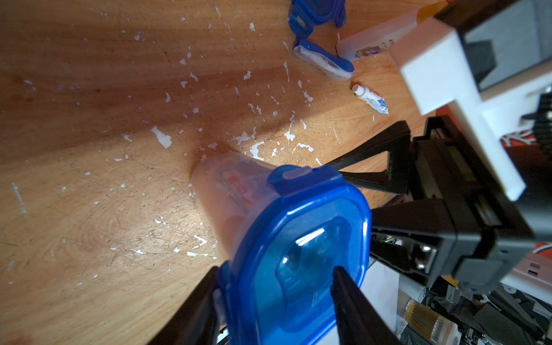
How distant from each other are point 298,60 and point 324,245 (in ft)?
0.703

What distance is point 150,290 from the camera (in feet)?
0.612

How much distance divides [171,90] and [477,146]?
0.212 meters

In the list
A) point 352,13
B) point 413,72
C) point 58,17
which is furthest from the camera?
point 352,13

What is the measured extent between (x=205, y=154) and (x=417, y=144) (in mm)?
189

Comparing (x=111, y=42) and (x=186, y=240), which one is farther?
(x=186, y=240)

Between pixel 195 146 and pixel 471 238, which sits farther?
pixel 195 146

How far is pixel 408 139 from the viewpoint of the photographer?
16.4 centimetres

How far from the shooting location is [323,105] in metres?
0.276

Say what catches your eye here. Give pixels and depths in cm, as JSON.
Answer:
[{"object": "loose toothbrush", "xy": [324, 61], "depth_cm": 24.5}, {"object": "small white-blue tube", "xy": [371, 100], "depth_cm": 31.2}, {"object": "spare lid", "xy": [316, 11], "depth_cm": 23.1}]

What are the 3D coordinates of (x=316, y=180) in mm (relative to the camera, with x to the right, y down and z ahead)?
(17, 6, 87)

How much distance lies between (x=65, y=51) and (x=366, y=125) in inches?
14.42

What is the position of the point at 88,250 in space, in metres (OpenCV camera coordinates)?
(-0.153, 0.063, 0.155)

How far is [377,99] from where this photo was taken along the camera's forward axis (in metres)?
0.315

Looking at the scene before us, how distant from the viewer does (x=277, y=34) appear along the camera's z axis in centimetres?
21.6

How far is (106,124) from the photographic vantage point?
14.8cm

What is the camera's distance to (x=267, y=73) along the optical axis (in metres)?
0.217

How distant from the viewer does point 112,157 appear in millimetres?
154
